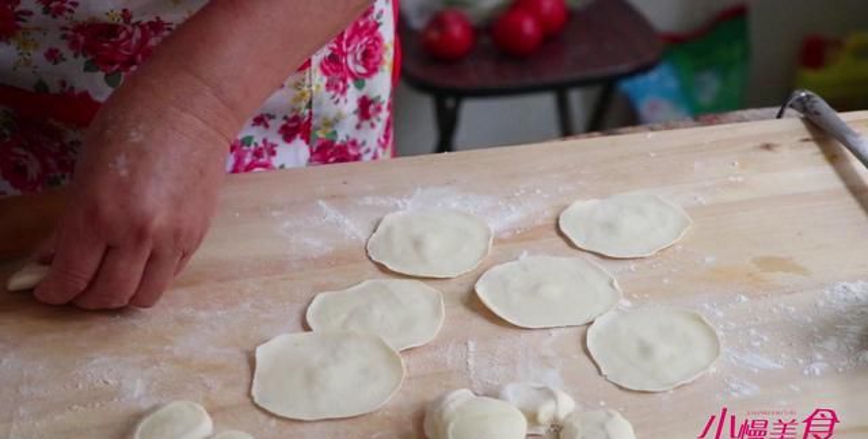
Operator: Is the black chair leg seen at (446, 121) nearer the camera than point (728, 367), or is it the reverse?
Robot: Point (728, 367)
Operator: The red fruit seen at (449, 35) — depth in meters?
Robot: 2.10 m
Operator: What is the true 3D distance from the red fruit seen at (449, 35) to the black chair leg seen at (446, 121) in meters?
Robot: 0.14 m
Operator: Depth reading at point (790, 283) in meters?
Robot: 1.21 m
